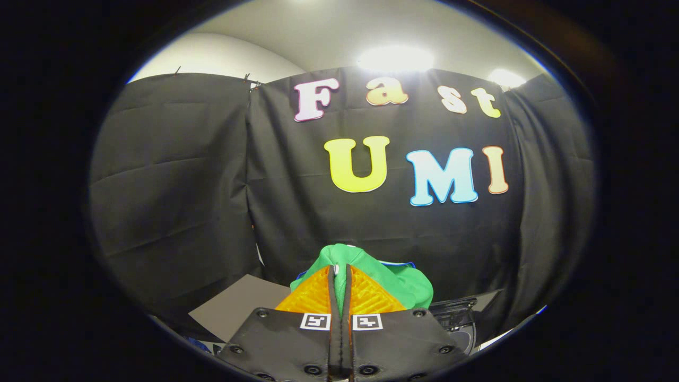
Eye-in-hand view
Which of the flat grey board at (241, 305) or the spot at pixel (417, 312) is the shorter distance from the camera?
Weighing the flat grey board at (241, 305) against the spot at pixel (417, 312) for camera distance, the nearer is the spot at pixel (417, 312).
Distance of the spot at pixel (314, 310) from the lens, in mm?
The camera sees the spot at pixel (314, 310) at a depth of 71 millimeters.
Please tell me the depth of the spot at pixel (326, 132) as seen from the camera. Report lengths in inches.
The spot at pixel (326, 132) appears at a camera distance of 31.5 inches.
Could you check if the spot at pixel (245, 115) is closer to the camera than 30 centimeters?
no
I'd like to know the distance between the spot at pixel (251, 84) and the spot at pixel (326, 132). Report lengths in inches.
The Euclidean distance from the spot at pixel (251, 84) to the spot at pixel (326, 132) measures 31.4 inches.
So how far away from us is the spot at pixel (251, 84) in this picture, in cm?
The estimated depth of the spot at pixel (251, 84) from the camera is 82.0 centimeters.
